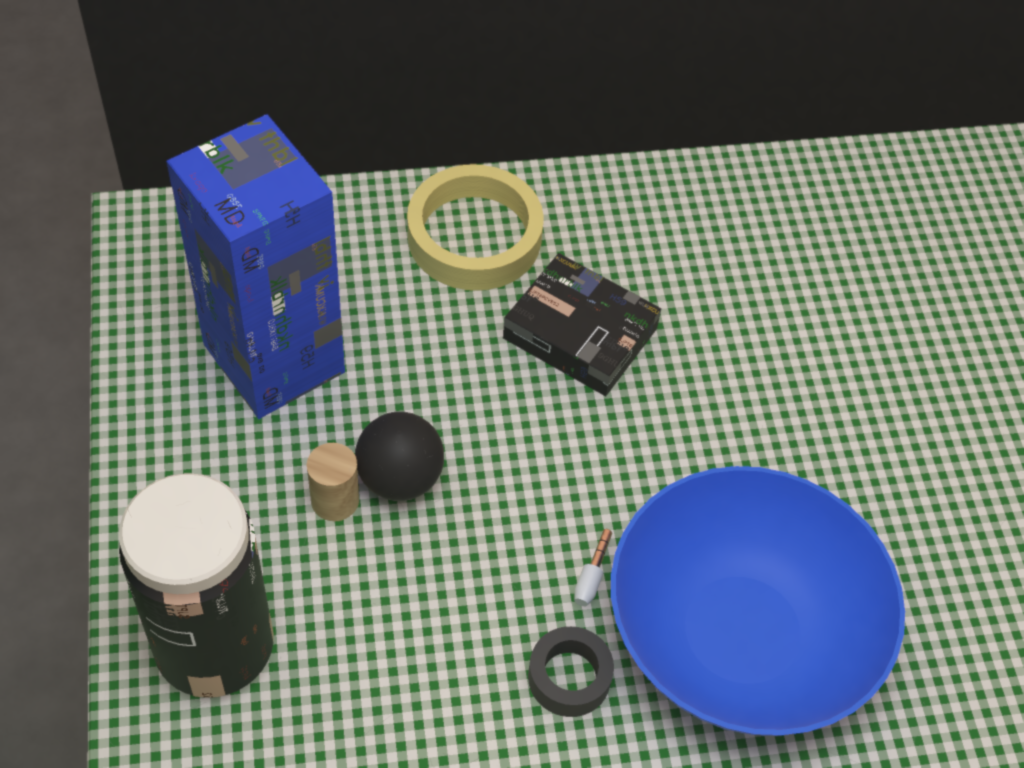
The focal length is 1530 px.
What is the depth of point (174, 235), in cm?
109.4
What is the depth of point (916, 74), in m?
1.422
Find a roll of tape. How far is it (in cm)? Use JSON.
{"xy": [479, 187], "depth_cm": 111.9}
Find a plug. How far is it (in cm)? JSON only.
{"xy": [592, 572], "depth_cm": 94.7}
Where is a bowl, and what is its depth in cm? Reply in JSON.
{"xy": [757, 601], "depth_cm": 95.2}
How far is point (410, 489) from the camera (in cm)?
95.0
